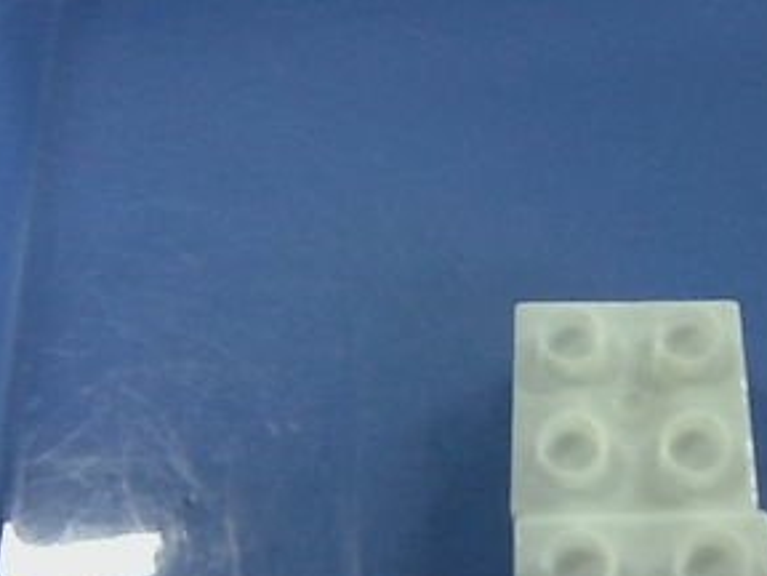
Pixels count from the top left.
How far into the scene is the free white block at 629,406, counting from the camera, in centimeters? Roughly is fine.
It's roughly 17 centimeters from the lens.
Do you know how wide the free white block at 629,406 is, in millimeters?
I'd put it at 31 millimeters.
